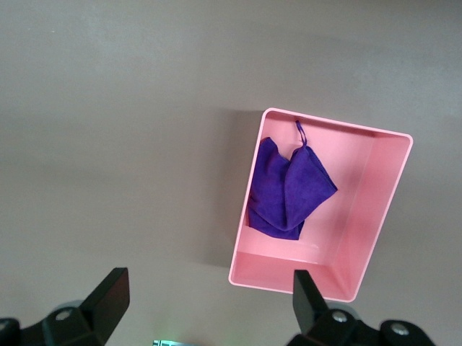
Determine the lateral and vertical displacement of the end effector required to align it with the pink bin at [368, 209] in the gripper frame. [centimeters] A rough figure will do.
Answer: Right: 27cm / down: 5cm
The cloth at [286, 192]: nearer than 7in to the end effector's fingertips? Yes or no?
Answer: No
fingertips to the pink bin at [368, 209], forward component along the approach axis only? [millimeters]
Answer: Approximately 353mm
